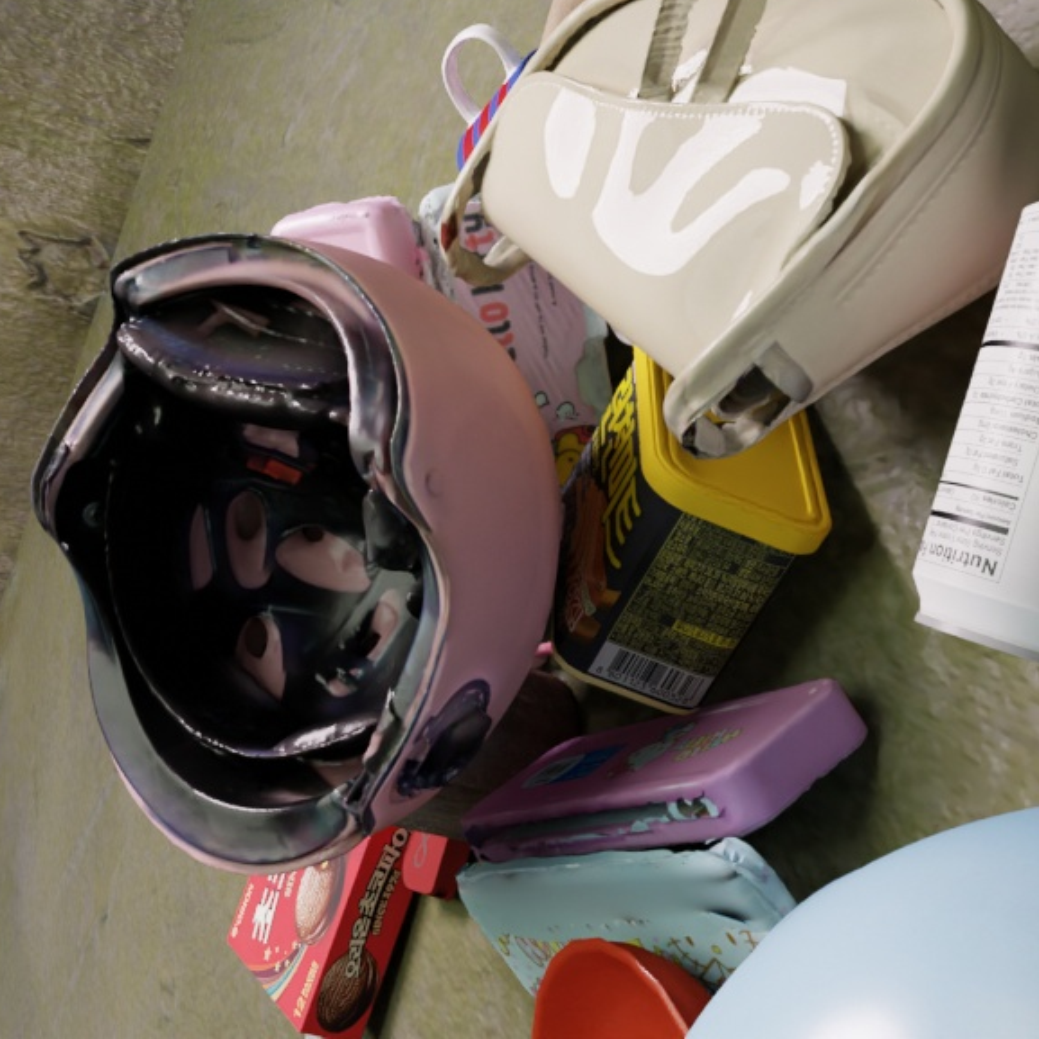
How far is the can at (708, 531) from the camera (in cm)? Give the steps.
Endpoints: (798, 412), (685, 711)
Real size ≈ 12.9 cm
Size in pixels = √((798 − 685)² + (711 − 412)²) = 320 px
Focal length ≈ 1650 px
Depth = focal length × real size / size in pixels = 1650 × 12.9 / 320 = 66.5 cm
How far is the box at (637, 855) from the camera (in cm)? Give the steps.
Endpoints: (466, 835), (865, 739)
Real size ≈ 16.0 cm
Size in pixels = √((865 − 466)² + (835 − 739)²) = 410 px
Depth = focal length × real size / size in pixels = 1650 × 16.0 / 410 = 64.4 cm
